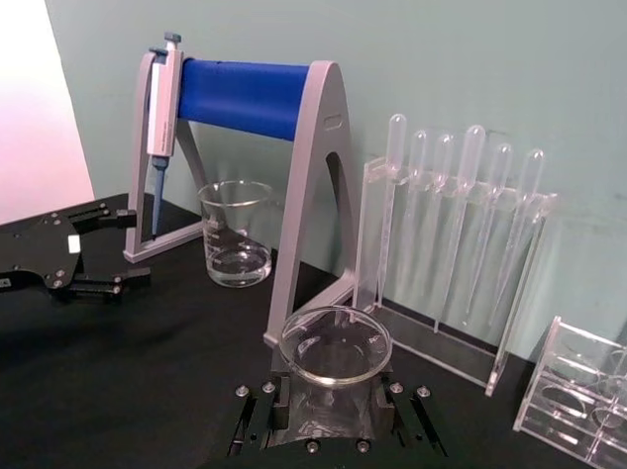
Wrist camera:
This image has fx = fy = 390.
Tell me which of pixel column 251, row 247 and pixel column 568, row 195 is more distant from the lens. The more distant is pixel column 251, row 247.
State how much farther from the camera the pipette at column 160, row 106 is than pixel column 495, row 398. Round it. About 9 centimetres.
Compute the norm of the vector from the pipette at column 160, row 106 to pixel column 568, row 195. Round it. Roughly 43 centimetres in a straight line.
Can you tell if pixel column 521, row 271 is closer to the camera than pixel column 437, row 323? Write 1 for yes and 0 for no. 1
